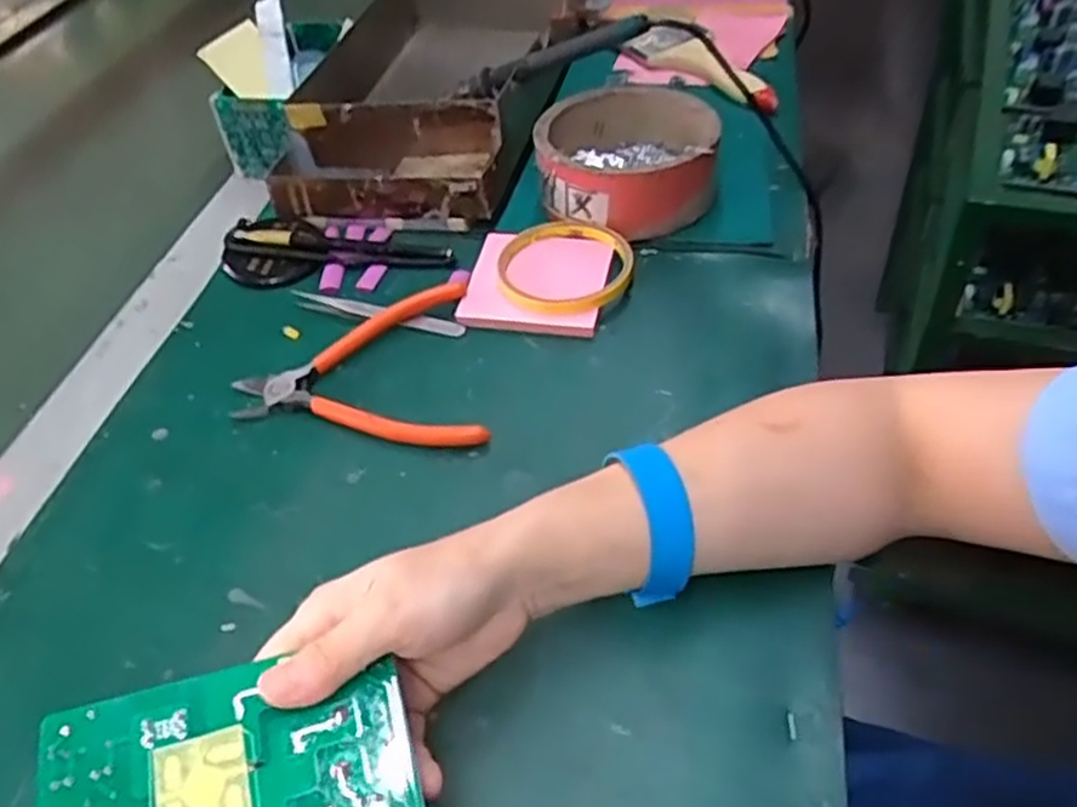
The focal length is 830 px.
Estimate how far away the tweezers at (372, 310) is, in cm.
52.2
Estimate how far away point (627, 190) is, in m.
0.55
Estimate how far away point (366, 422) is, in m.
0.46
